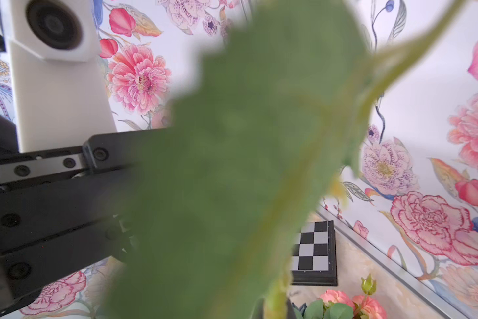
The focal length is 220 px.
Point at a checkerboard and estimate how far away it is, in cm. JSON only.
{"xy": [314, 270], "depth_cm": 50.9}
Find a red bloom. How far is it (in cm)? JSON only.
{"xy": [474, 192], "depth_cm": 29.2}
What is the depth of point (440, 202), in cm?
34.2
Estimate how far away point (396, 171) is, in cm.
38.7
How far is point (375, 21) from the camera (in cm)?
29.7
